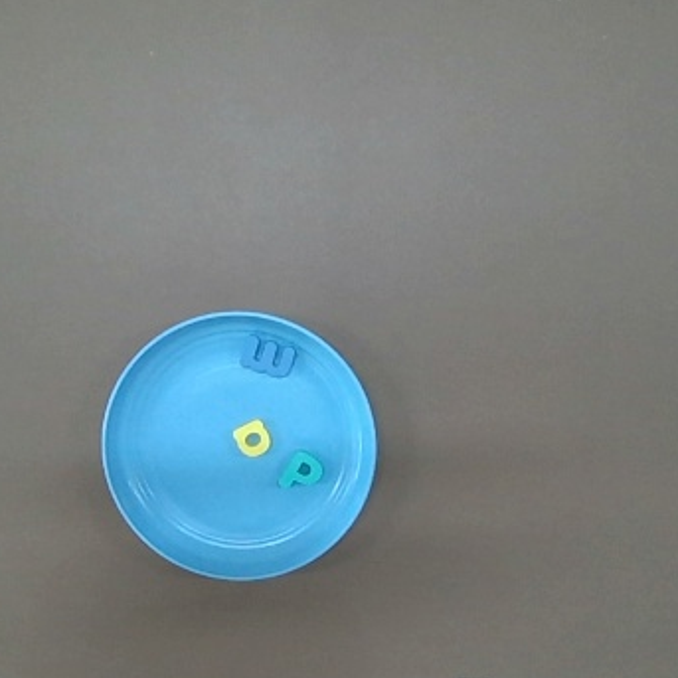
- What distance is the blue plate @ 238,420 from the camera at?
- 57.0 centimeters
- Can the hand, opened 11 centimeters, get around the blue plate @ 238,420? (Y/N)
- N
